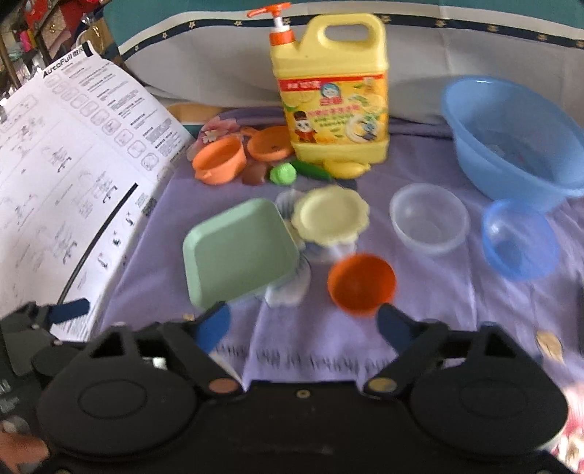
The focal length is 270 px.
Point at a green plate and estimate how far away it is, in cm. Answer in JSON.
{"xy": [237, 251], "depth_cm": 34.5}
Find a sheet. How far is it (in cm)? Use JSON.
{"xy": [73, 182], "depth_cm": 36.1}
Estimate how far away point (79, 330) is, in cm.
31.6
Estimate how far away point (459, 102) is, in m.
0.323
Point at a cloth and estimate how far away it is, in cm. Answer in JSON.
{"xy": [328, 346], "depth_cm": 25.2}
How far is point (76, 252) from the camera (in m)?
0.345
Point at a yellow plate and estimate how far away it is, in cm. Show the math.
Location: (330, 213)
Opposite edges: (294, 205), (367, 227)
Apparent size = √((367 − 294)² + (227 − 205)²) = 76 px
Actual size ≈ 10.2 cm
Distance = focal length × actual size / apparent size = 270 × 10.2 / 76 = 36.2 cm
